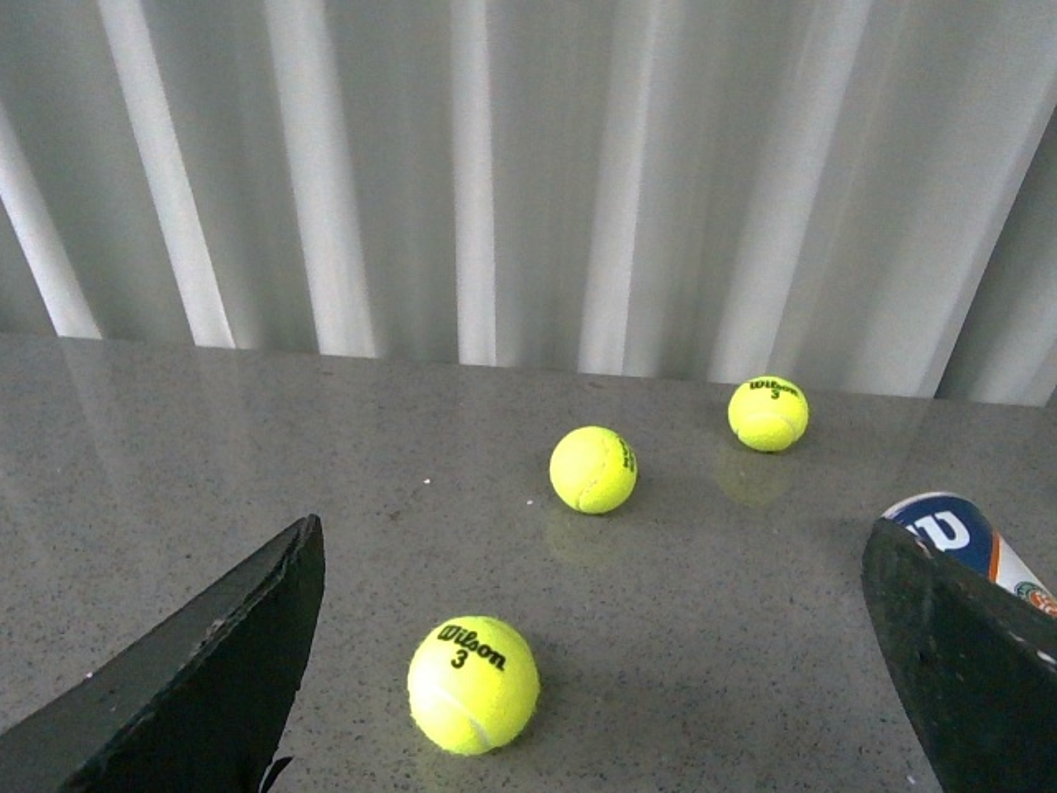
(1) is the Wilson ball at (473,683) thinner than 40 mm across
Yes or no?
Solution: No
(2) depth of the Wilson ball at (473,683)
Report lengths in mm. Roughly is fine. Leave out the unit.
Solution: 318
